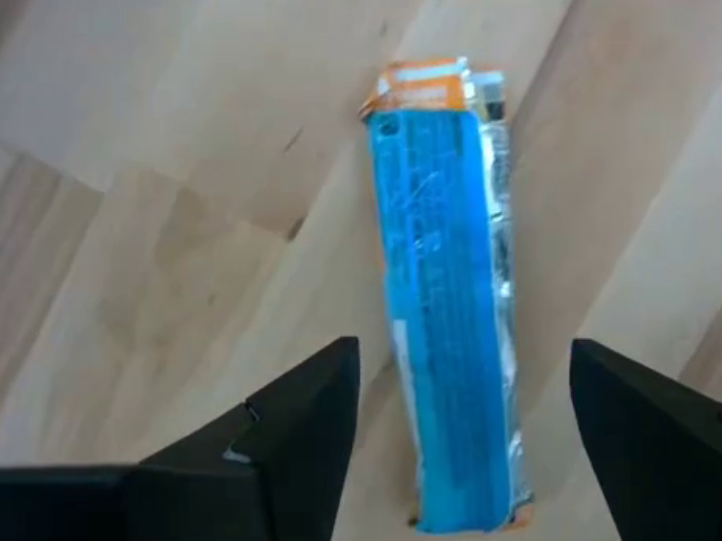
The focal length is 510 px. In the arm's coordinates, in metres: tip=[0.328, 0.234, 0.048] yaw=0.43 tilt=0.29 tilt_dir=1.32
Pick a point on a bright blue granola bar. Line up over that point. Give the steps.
Bright blue granola bar: at (447, 323)
Going straight down, the gripper lands at: (450, 341)
Gap right in the image: about 0.000 m
Gap up in the image: about 0.004 m
Image right, in the arm's axes = (cos(yaw), sin(yaw)) = (cos(0.43), sin(0.43)) = (0.909, 0.417)
Image up, in the arm's axes = (-sin(yaw), cos(yaw)) = (-0.417, 0.909)
Move = gap right * image right + gap up * image up = 0.000 * (0.909, 0.417) + 0.004 * (-0.417, 0.909) = (-0.002, 0.004) m
Goal = tip + move = (0.328, 0.234) + (-0.002, 0.004) = (0.326, 0.238) m
Length of the move = sqrt((-0.002)^2 + 0.004^2) = 0.004 m
Lined up to begin with (within 0.02 m)? 0.004 < 0.02, so yes
